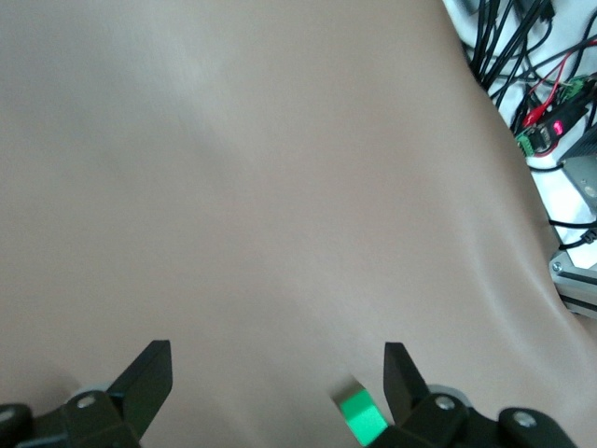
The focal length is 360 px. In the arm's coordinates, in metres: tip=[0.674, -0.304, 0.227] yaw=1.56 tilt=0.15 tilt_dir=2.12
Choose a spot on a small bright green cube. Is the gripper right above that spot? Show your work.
Small bright green cube: at (364, 417)
Where the gripper would land: (265, 284)
Gap right in the picture ≈ 0.104 m
Gap up in the picture ≈ -0.149 m
Picture right, in the arm's axes = (cos(yaw), sin(yaw)) = (cos(1.56), sin(1.56)) = (0.011, 1.000)
Picture up, in the arm's axes = (-sin(yaw), cos(yaw)) = (-1.000, 0.011)
Move = gap right · picture right + gap up · picture up = 0.104 · (0.011, 1.000) + (-0.149) · (-1.000, 0.011) = (0.150, 0.102) m
Goal = tip + move = (0.674, -0.304) + (0.150, 0.102) = (0.824, -0.202) m
Distance to move = √(0.150² + 0.102²) = 0.181 m
Lined up (within 0.02 m)? 0.181 ≥ 0.02, so no
